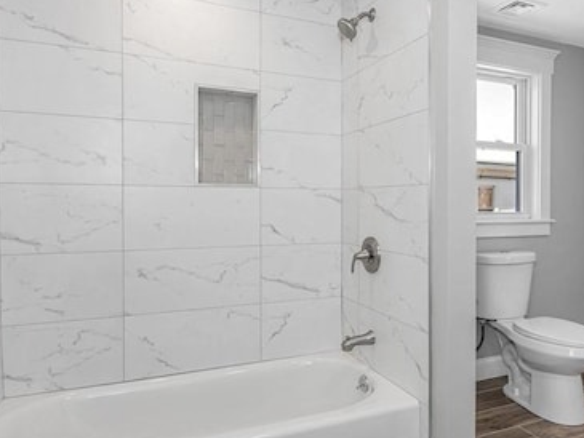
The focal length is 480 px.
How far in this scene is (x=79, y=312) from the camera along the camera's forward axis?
7.49 feet

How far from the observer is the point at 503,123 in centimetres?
318

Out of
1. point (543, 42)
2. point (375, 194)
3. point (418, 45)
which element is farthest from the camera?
point (543, 42)

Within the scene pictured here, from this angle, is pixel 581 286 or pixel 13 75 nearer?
pixel 13 75

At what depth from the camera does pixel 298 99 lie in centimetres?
254

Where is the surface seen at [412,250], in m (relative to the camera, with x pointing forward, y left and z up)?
(2.00, -0.51, -0.13)

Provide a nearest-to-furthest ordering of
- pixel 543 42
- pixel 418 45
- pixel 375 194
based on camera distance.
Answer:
pixel 418 45 → pixel 375 194 → pixel 543 42

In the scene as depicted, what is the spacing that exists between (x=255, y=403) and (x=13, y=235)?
4.22 ft

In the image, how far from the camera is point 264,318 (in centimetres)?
253

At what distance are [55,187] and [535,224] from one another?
2.78m

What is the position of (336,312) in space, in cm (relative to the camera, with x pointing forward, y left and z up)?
(265, -26, -51)

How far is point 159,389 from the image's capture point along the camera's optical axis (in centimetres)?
230

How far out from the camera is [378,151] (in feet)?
7.36

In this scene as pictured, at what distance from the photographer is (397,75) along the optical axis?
2074mm

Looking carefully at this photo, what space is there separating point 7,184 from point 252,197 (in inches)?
39.6

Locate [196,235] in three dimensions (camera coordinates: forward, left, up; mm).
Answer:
(2418, 442, -77)

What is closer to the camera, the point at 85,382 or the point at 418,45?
the point at 418,45

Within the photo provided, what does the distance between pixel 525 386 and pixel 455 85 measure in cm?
190

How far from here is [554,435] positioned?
228 cm

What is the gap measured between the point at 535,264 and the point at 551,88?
4.06 ft

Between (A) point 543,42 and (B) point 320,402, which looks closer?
(B) point 320,402

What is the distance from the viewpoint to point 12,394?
88.0 inches

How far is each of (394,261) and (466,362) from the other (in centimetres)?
53
